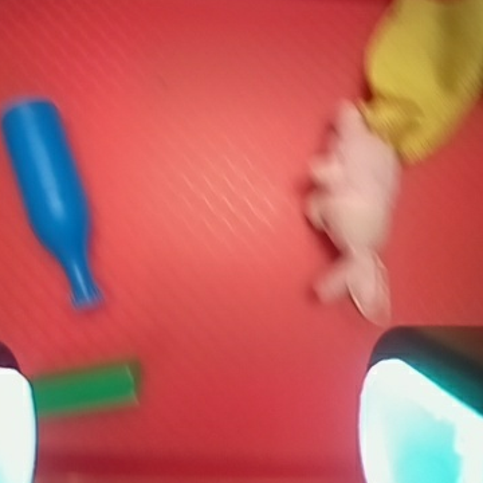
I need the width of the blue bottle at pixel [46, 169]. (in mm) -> 32 millimetres
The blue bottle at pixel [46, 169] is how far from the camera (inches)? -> 9.6 inches
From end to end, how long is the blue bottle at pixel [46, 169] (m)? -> 0.121 metres
